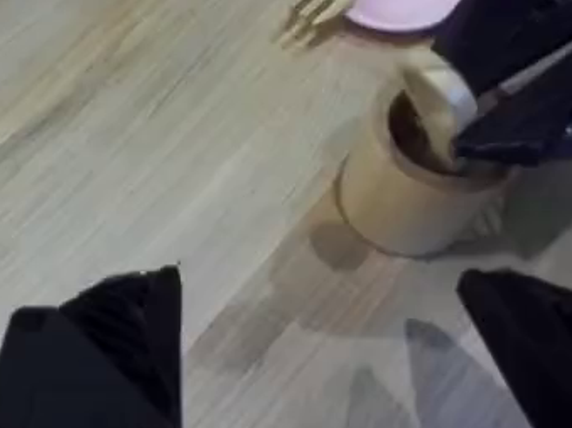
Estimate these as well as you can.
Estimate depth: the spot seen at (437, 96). around 8.1 inches
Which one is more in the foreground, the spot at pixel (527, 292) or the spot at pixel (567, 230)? the spot at pixel (527, 292)
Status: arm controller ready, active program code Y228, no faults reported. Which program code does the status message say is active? Y228
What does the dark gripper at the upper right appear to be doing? Placing or removing a pale object
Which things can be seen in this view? A tan cup, a pale object held in a dark gripper, part of a pink round item, a pale fork-like utensil, dark gripper fingers and a wood-grain surface.
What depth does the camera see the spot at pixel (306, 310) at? around 10.4 inches
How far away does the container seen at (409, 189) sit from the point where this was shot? around 9.4 inches
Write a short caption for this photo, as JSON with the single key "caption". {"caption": "A dark gripper holding a pale object at the mouth of a tan cup"}
